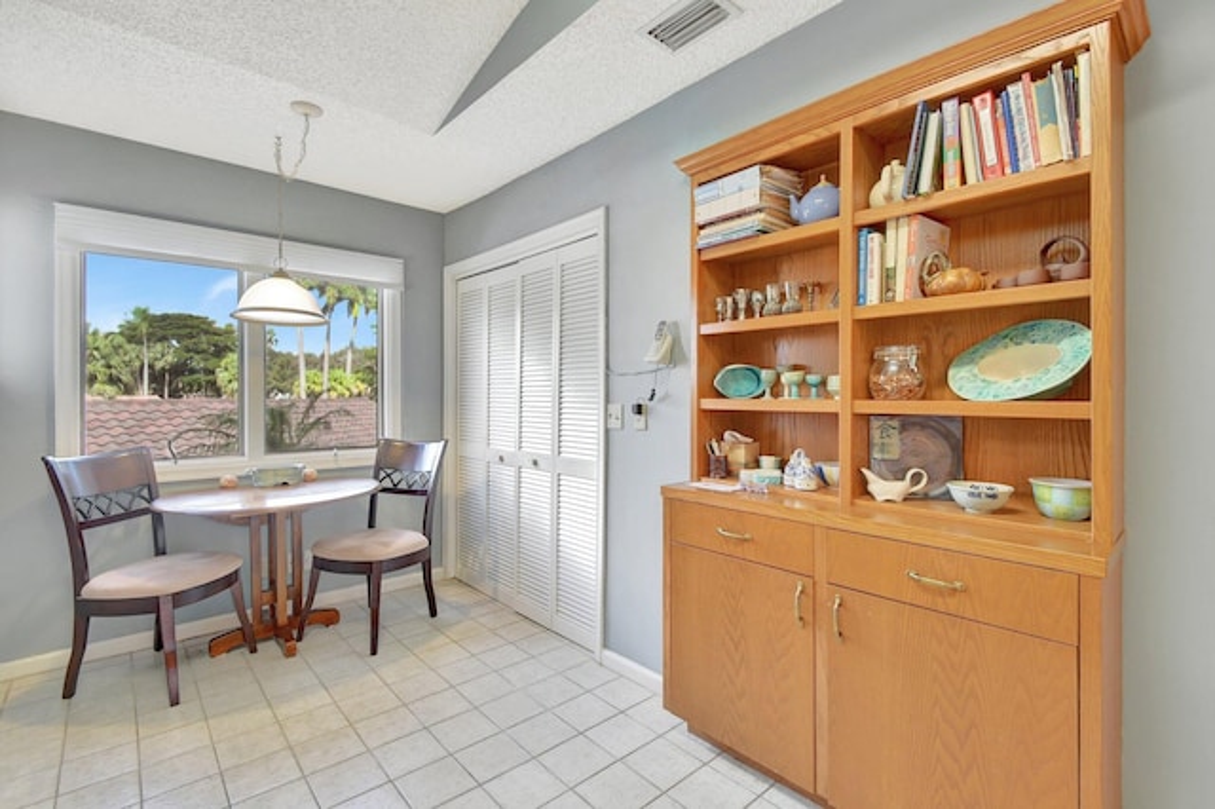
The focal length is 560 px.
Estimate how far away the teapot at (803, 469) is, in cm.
188.5
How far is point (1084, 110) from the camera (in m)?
1.269
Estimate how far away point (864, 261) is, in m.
1.673
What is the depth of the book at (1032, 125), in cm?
137.0
